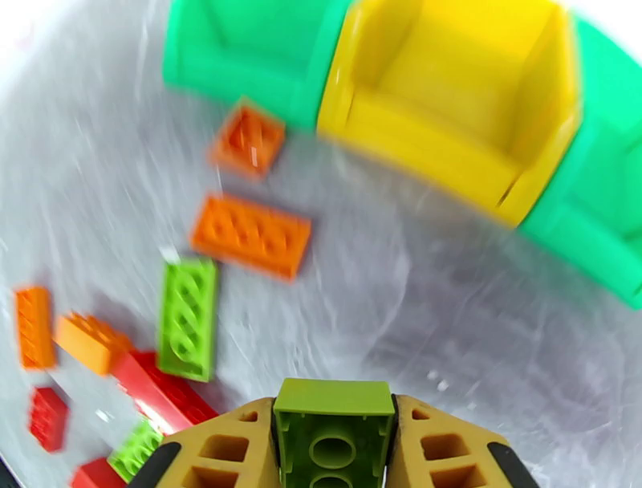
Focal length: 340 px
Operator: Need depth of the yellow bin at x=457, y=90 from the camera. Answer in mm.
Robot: Approximately 207 mm.
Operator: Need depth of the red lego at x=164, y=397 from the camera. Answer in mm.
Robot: Approximately 141 mm.
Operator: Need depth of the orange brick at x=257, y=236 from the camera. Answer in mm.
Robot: Approximately 178 mm.
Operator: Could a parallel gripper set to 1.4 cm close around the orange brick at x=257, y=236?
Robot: No.
